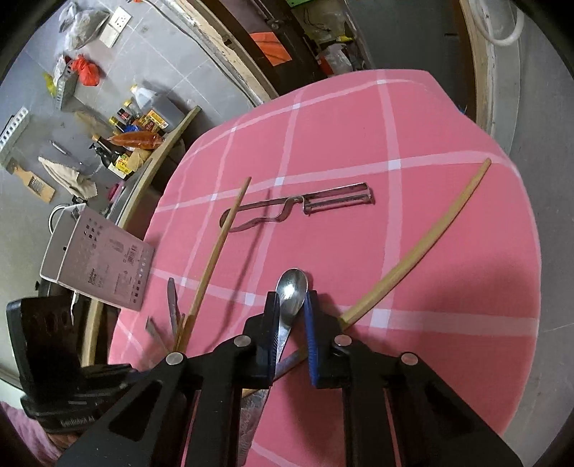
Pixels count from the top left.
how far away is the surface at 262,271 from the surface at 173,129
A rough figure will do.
I'd say 74 centimetres.
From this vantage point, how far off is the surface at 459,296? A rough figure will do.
The surface at 459,296 sits about 8 centimetres away.
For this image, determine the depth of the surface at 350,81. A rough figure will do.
Around 19 centimetres.
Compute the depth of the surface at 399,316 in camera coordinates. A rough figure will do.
It's 9 centimetres away.
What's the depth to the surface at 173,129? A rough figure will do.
64 centimetres or so.
